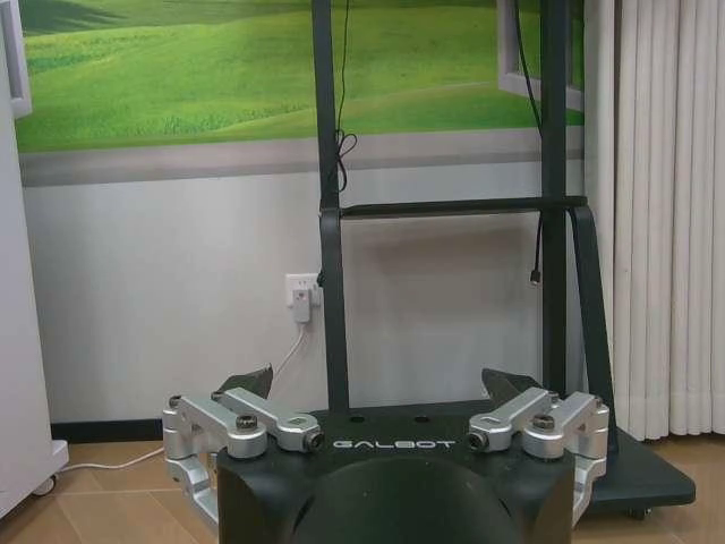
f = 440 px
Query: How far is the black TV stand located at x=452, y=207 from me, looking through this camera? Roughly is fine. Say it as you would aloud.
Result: Eighty-three centimetres
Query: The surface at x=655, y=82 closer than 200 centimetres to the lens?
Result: Yes
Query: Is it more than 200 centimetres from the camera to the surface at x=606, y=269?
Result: No
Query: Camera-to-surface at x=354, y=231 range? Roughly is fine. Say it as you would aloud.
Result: One hundred thirteen centimetres
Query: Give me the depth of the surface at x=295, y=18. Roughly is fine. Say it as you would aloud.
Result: One hundred eight centimetres
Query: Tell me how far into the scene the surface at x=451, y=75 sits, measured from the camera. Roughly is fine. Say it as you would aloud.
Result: One hundred nine centimetres
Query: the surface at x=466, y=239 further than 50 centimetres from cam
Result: Yes
